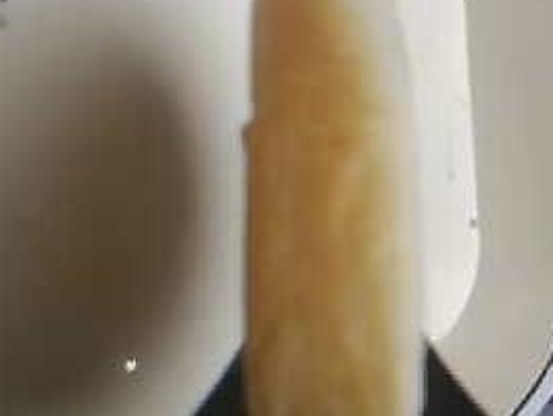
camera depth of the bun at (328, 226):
3.1 inches
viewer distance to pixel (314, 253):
3.1 inches
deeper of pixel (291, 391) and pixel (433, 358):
pixel (433, 358)
